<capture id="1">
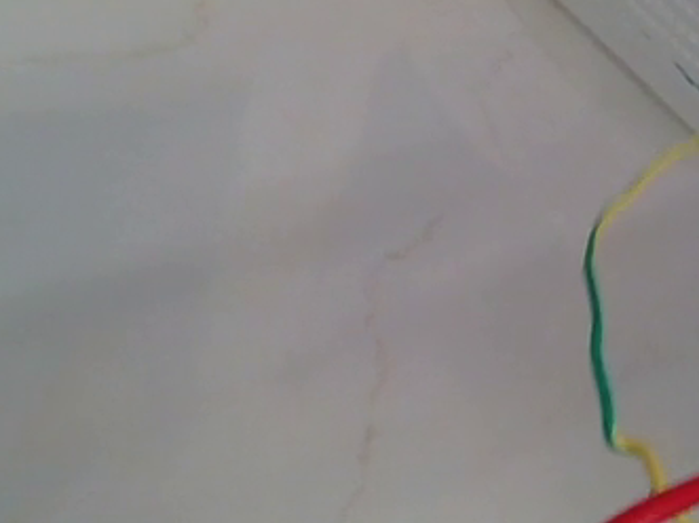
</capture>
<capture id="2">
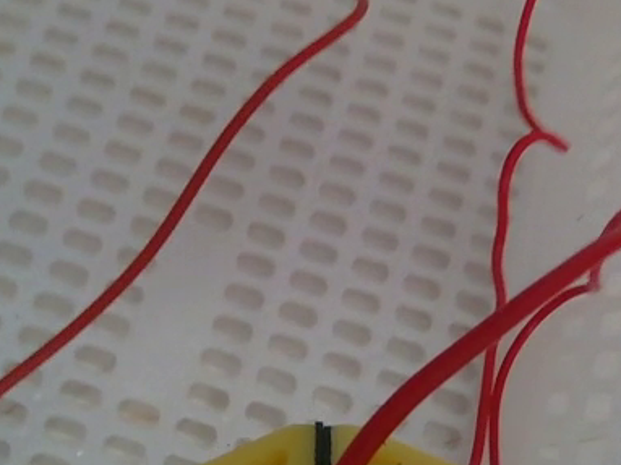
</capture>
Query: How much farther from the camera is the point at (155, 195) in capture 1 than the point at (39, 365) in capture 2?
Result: 22.0 centimeters.
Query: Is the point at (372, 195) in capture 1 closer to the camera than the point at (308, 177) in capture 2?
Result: No.
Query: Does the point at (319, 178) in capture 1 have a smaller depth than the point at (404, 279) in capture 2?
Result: No.
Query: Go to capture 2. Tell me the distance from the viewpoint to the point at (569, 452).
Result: 15.4 centimeters.
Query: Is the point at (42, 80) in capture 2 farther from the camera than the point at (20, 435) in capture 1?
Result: No.
